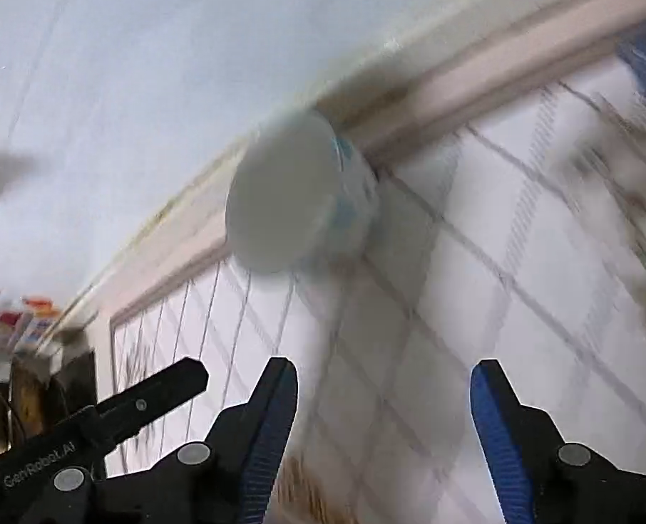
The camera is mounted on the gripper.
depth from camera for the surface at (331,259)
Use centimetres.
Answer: 26.3 cm
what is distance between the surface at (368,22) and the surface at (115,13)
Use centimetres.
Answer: 15.4 cm
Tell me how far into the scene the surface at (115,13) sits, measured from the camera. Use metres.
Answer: 0.205 m
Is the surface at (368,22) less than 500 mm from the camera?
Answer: yes
